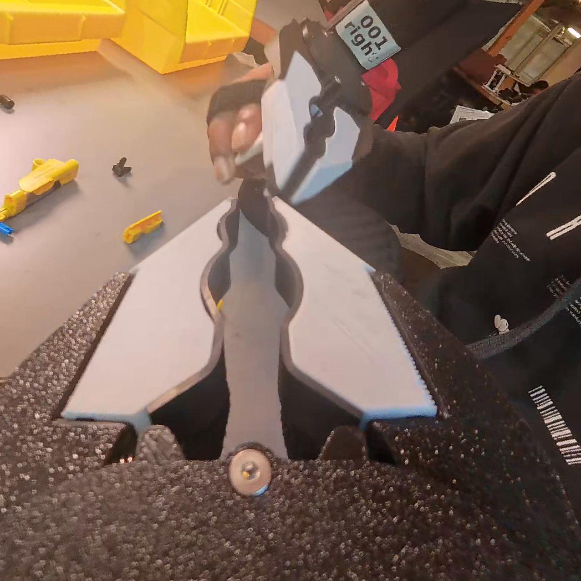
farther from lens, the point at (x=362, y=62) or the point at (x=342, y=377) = point at (x=362, y=62)
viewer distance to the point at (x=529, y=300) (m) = 0.28
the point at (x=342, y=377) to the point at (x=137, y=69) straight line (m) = 0.45
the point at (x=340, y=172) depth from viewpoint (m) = 0.20
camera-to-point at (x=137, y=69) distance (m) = 0.38
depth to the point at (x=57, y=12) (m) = 0.26
